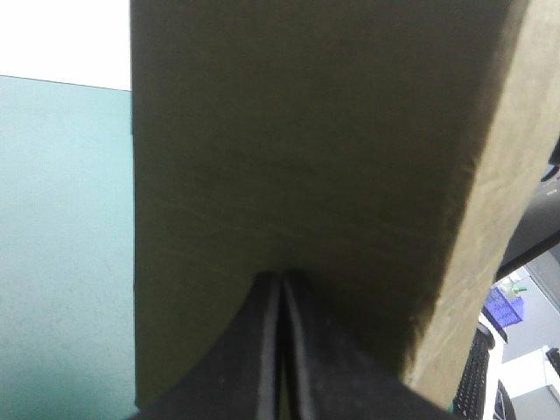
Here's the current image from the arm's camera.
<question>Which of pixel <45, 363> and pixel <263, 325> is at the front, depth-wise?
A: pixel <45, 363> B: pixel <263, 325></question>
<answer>B</answer>
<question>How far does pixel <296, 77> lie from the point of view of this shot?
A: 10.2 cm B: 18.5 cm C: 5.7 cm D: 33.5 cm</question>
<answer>A</answer>
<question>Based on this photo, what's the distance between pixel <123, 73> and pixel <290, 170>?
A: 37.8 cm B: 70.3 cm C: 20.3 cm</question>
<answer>B</answer>
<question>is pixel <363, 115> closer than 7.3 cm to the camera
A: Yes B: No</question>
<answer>B</answer>
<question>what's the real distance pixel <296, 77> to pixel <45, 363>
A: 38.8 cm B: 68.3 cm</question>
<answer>A</answer>
